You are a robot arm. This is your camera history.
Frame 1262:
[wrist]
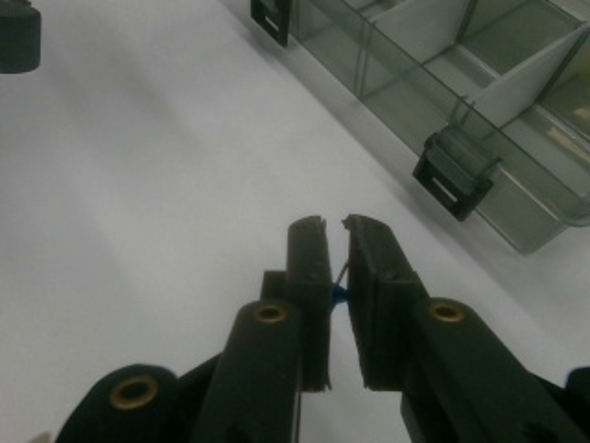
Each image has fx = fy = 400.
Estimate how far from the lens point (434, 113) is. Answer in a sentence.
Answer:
Seen from the camera, point (434, 113) lies at a depth of 14.0 centimetres.
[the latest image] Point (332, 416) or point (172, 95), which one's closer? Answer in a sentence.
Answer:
Out of point (172, 95) and point (332, 416), closest to the camera is point (332, 416).
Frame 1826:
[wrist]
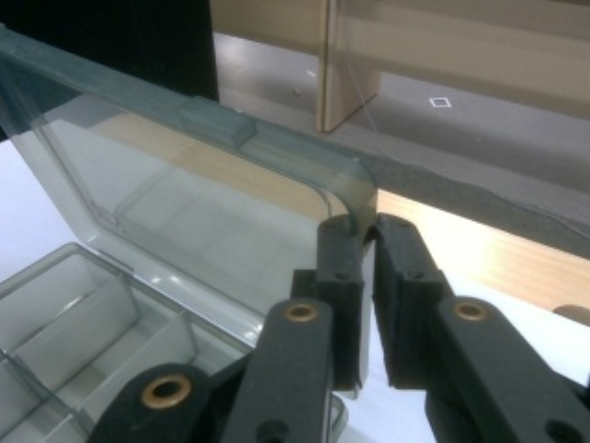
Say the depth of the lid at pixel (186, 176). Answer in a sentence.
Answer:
Measured from the camera, the lid at pixel (186, 176) is 17.0 centimetres away.
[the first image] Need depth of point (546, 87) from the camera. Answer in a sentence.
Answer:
The distance from the camera to point (546, 87) is 16.6 centimetres.
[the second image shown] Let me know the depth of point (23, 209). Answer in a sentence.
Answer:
The distance between the lens and point (23, 209) is 34.6 centimetres.
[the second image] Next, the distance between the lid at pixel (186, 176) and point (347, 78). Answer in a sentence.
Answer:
A string stretched from the lid at pixel (186, 176) to point (347, 78) would measure 173.7 centimetres.
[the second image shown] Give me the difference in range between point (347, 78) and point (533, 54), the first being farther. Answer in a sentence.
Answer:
Point (347, 78) is farther from the camera than point (533, 54) by 54.2 centimetres.
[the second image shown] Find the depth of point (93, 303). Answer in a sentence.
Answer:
Judging by eye, point (93, 303) is 22.6 centimetres from the camera.
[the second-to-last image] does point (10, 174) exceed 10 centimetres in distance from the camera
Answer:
yes
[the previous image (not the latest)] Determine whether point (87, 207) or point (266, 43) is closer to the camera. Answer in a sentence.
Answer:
When point (87, 207) and point (266, 43) are compared by distance to the camera, the closer is point (87, 207).
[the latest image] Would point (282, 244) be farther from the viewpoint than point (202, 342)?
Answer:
no
